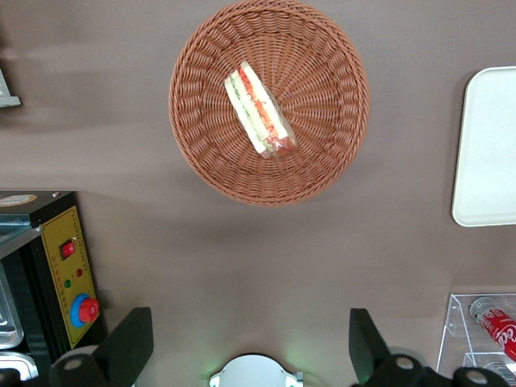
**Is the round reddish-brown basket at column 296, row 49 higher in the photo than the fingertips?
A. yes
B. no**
A.

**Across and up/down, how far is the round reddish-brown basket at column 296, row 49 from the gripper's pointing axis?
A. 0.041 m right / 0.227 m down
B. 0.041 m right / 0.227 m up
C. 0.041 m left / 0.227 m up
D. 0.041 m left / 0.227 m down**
B.

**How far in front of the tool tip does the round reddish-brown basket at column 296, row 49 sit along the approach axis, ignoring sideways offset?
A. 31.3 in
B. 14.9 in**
B.

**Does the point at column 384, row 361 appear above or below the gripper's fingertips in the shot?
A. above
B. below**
B.

